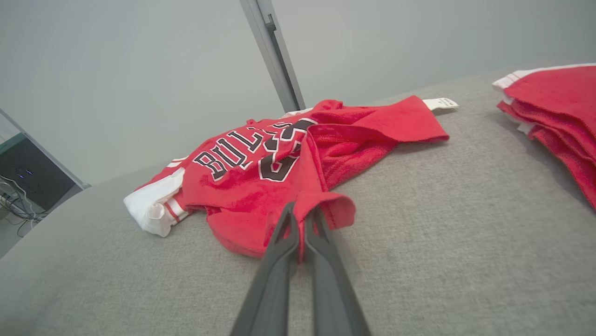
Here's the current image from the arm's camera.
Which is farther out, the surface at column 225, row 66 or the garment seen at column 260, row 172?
It's the surface at column 225, row 66.
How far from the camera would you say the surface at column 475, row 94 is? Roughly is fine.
Its depth is about 267 millimeters.
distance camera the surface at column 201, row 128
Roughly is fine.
It's 748 millimeters away.
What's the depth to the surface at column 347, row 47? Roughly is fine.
Roughly 563 millimeters from the viewpoint.
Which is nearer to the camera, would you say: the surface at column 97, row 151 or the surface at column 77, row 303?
I'd say the surface at column 77, row 303.
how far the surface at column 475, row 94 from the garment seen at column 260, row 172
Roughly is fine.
269 millimeters
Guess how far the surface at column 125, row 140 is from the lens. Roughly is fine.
It's roughly 796 millimeters from the lens.
